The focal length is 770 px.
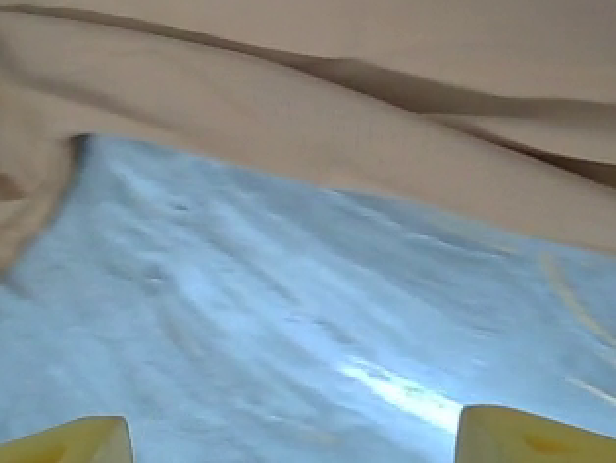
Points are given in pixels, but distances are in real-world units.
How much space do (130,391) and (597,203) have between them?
17.7 cm

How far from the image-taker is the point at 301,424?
0.23 meters

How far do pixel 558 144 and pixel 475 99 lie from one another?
0.02m

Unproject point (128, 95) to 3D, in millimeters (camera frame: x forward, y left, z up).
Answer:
(256, 61, 46)

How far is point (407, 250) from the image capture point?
0.20 metres

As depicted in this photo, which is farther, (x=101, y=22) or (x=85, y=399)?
(x=85, y=399)

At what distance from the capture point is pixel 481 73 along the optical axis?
182 mm

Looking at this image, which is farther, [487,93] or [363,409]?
[363,409]

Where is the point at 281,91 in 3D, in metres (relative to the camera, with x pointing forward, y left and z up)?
(0.217, 0.008, 0.040)

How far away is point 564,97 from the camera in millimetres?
171

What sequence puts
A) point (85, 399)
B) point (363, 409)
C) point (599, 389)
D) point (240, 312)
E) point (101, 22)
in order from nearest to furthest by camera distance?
point (599, 389) → point (363, 409) → point (240, 312) → point (101, 22) → point (85, 399)

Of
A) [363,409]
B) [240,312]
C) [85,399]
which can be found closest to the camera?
[363,409]

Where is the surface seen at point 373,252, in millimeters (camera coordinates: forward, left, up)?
(207, -17, -5)

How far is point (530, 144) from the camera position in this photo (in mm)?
177

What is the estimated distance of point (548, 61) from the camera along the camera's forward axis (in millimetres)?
172

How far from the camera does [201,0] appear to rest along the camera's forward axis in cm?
23.1

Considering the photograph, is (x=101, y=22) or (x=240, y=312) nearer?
(x=240, y=312)

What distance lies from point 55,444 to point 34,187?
213 mm

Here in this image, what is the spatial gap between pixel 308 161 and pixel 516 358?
7.5 cm

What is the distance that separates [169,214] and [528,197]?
4.77 inches

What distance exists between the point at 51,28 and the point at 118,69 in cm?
4.0

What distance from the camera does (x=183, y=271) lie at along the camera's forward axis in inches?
9.91

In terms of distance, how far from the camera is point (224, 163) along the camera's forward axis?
0.769 ft
